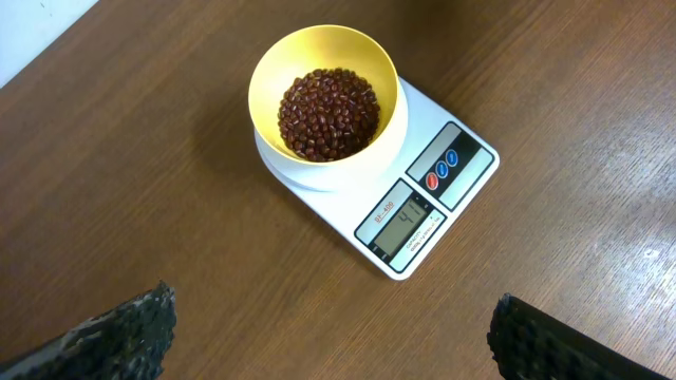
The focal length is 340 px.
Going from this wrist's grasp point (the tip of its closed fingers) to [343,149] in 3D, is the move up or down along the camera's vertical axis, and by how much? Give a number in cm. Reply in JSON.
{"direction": "up", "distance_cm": 7.0}

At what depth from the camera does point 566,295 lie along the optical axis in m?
0.300

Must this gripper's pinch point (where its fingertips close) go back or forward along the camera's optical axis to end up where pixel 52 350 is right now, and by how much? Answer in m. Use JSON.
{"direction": "back", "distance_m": 0.034}

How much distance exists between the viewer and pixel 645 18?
1.164 feet

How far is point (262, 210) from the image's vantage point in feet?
1.115

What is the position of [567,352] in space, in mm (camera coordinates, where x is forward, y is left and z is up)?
(69, -46, -33)

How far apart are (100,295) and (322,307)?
22.0cm

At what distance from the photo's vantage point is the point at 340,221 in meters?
0.308

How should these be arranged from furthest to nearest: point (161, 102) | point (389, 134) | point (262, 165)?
1. point (161, 102)
2. point (262, 165)
3. point (389, 134)

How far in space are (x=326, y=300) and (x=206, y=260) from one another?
0.405ft

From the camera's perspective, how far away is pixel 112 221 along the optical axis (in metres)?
0.350

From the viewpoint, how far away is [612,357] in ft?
0.205

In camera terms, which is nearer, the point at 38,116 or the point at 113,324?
the point at 113,324

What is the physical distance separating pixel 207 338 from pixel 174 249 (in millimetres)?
91

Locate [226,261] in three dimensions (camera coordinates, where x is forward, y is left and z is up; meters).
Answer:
(0.331, 0.108, -0.068)

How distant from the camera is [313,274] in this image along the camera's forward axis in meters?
0.321

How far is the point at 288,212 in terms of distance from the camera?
337mm

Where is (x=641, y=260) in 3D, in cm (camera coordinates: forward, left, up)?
(30.2, -27.0, -6.2)

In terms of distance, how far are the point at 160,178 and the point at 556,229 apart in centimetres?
39.2

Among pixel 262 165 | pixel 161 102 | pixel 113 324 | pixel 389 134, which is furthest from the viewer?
pixel 161 102

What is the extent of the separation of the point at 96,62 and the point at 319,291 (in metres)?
0.368

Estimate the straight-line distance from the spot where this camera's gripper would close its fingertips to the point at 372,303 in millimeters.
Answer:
229

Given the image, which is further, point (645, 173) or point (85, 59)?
point (85, 59)

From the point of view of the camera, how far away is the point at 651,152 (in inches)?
12.70

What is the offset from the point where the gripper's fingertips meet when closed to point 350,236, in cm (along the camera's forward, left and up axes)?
(21.0, -1.1, -0.7)

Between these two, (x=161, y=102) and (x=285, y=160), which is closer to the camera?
(x=285, y=160)

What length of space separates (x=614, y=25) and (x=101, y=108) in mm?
561
